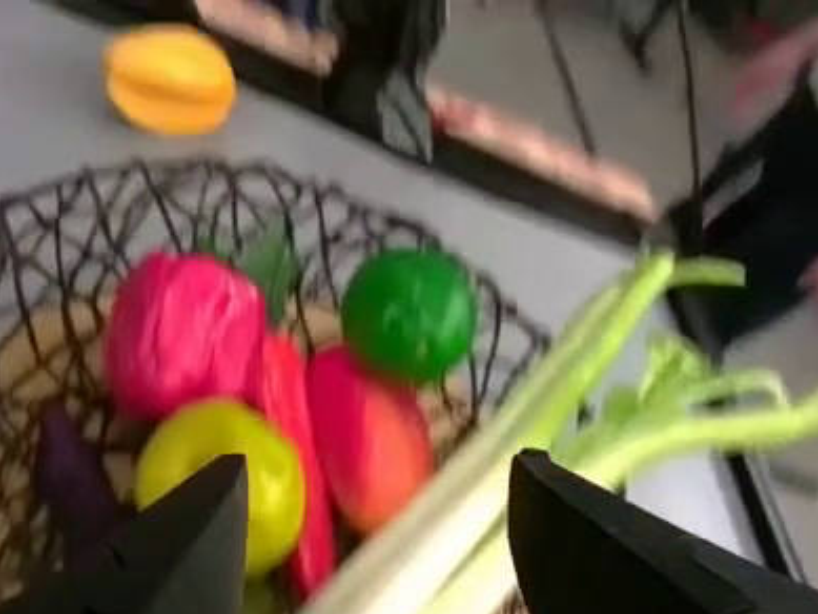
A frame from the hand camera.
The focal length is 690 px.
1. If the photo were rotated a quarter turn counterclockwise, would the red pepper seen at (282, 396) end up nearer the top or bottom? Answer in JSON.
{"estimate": "bottom"}
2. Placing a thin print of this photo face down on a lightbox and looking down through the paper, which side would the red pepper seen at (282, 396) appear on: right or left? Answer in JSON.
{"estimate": "right"}
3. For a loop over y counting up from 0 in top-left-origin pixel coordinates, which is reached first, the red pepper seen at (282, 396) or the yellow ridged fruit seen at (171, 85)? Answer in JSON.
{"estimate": "the yellow ridged fruit"}
